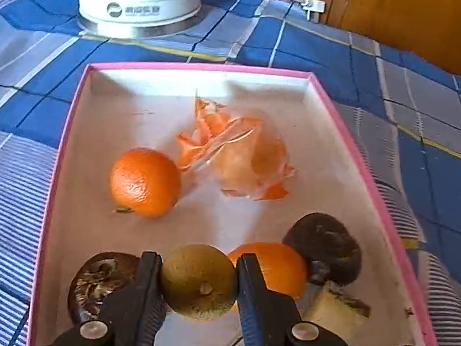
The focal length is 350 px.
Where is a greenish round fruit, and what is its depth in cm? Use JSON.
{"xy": [200, 281], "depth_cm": 10.7}
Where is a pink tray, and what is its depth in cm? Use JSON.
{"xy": [324, 177], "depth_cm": 23.8}
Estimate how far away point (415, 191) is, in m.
0.249
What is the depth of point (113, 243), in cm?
18.8
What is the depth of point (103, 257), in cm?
16.1
